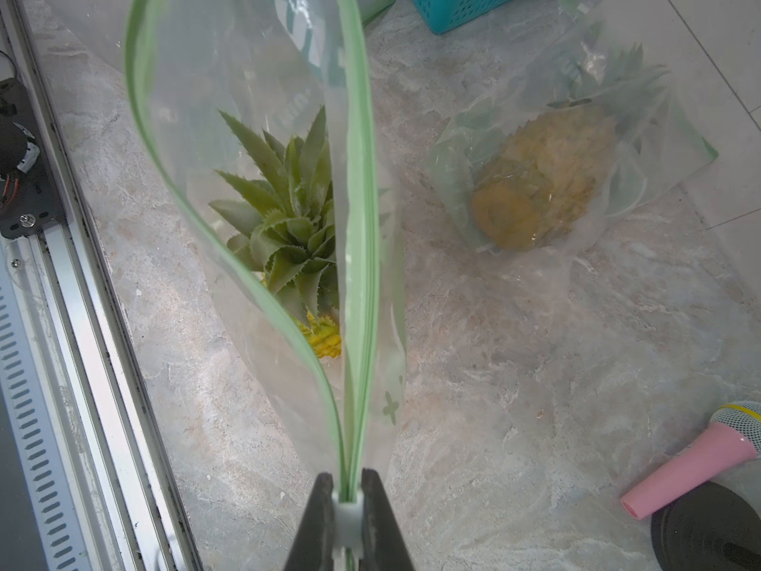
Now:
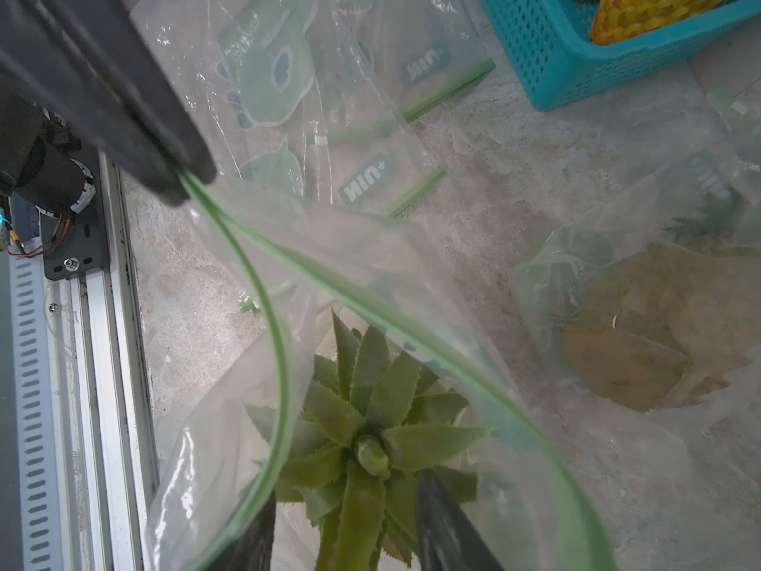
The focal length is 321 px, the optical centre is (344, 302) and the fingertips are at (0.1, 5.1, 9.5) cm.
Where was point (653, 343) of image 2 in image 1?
[528, 181]
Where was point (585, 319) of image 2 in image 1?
[484, 183]
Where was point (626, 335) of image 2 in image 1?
[509, 180]
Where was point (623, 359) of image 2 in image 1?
[511, 202]
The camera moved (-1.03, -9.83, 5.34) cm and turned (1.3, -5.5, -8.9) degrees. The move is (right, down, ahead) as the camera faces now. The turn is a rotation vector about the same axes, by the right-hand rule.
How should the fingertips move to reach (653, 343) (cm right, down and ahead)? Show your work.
Match in image 1: (528, 181)
Lens distortion: small, but non-square pixels can throw off triangulation
Depth by eye ≈ 23.7 cm
Right of the camera ≈ 22.9 cm
Down from the camera ≈ 2.8 cm
From the fingertips = (right, down, depth) − fingertips = (22.9, 2.8, 23.7) − (0.1, 5.1, 9.5) = (22.8, -2.3, 14.2) cm
Between the fingers? no
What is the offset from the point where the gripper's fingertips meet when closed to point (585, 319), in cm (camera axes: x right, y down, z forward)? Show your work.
Match in image 1: (484, 183)
Lens distortion: small, but non-square pixels can throw off triangulation
Depth by eye ≈ 26.2 cm
Right of the camera = (x − centre x) × depth ÷ focal length = (585 − 344) × 26.2 ÷ 321 = 19.7 cm
Down from the camera = (y − centre y) × depth ÷ focal length = (319 − 302) × 26.2 ÷ 321 = 1.4 cm
From the fingertips = (right, down, depth) − fingertips = (19.7, 1.4, 26.2) − (0.1, 5.1, 9.5) = (19.6, -3.7, 16.7) cm
Between the fingers? no
